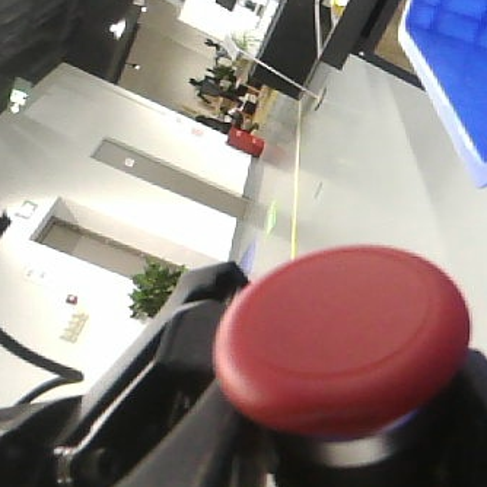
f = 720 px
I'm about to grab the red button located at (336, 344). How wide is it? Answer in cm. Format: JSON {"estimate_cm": 3.3}
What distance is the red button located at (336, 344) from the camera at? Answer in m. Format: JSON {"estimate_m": 0.093}
